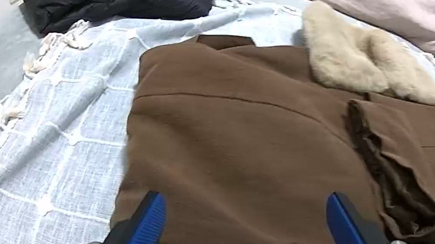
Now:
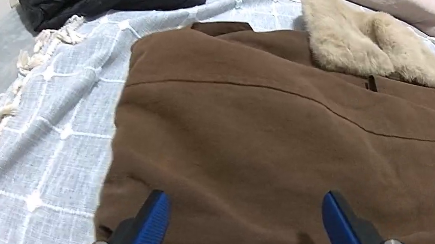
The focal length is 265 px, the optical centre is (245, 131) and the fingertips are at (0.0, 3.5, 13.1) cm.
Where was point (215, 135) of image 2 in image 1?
[224, 148]
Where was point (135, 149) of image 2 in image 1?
[150, 158]
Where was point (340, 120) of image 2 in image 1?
[337, 139]
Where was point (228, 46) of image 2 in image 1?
[236, 63]
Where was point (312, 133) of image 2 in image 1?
[313, 148]
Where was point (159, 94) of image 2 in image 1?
[171, 106]
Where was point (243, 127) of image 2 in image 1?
[250, 140]
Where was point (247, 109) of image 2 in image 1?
[254, 124]
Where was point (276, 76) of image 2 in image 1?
[280, 95]
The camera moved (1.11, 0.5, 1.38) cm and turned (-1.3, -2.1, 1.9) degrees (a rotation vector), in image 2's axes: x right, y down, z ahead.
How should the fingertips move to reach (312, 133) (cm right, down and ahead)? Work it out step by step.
In image 1: (313, 148)
Lens distortion: small
Corrected for the turn = (313, 148) rotated by (1.3, 2.1, -1.9) degrees = (324, 140)
Disparity in x = 324 − 312 = 12 px
Pixels from centre = 324 − 245 = 79 px
Depth = (focal length × move right − pixels from centre × move ahead) / disparity = (265 × 1.11 − 79 × 1.38) / 12 = (294.15 − 109.02) / 12 = 185.13 / 12 = 15.4 cm
Right of the camera = (x − centre x) × depth / focal length = (312 − 245) × 15.4 / 265 = 3.9 cm
Down from the camera = (y − centre y) × depth / focal length = (133 − 131) × 15.4 / 265 = 0.1 cm
From the fingertips = (right, down, depth) − fingertips = (3.9, 0.1, 15.4) − (0.0, 3.5, 13.1) = (3.9, -3.4, 2.3) cm
Between the fingers? no
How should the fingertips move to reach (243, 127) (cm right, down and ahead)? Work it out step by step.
In image 1: (250, 140)
Lens distortion: small
Corrected for the turn = (250, 140) rotated by (1.3, 2.1, -1.9) degrees = (260, 134)
Disparity in x = 260 − 243 = 17 px
Pixels from centre = 260 − 245 = 15 px
Depth = (focal length × move right − pixels from centre × move ahead) / disparity = (265 × 1.11 − 15 × 1.38) / 17 = (294.15 − 20.7) / 17 = 273.45 / 17 = 16.1 cm
Right of the camera = (x − centre x) × depth / focal length = (243 − 245) × 16.1 / 265 = -0.1 cm
Down from the camera = (y − centre y) × depth / focal length = (127 − 131) × 16.1 / 265 = -0.2 cm
From the fingertips = (right, down, depth) − fingertips = (-0.1, -0.2, 16.1) − (0.0, 3.5, 13.1) = (-0.1, -3.7, 3.0) cm
Between the fingers? no
